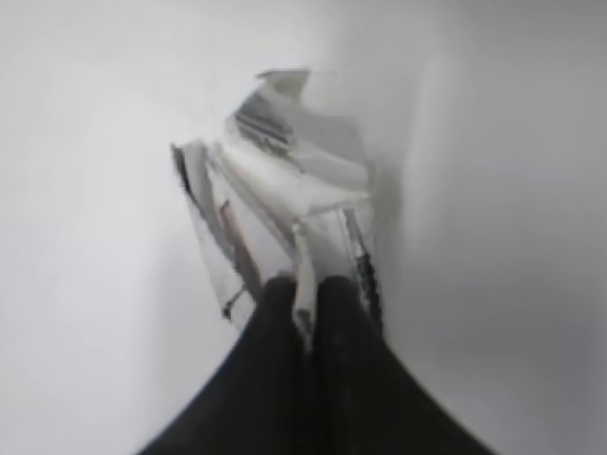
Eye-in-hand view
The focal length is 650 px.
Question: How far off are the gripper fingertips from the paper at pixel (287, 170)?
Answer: 3 cm away.

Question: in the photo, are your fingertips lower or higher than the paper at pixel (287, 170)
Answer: In the photo, the fingertips appear lower than the paper at pixel (287, 170).

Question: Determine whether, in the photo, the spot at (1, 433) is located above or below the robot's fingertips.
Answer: The spot at (1, 433) appears below the robot's fingertips in the photo.

